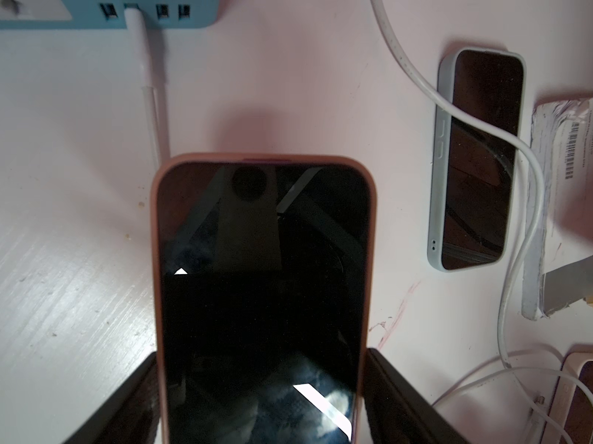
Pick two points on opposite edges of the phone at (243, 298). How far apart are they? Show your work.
Physical size ≈ 7.1 cm
Edge pixels: (155, 298), (368, 298)
Size in pixels = 368 − 155 = 213 px
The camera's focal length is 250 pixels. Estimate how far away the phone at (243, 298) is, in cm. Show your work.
Distance = focal length × physical size / size in pixels = 250 × 7.1 / 213 = 8.3 cm
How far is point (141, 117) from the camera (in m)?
0.124
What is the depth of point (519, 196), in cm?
21.9
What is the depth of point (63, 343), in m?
0.127
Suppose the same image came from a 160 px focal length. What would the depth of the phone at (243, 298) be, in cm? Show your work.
Distance = focal length × physical size / size in pixels = 160 × 7.1 / 213 = 5.3 cm
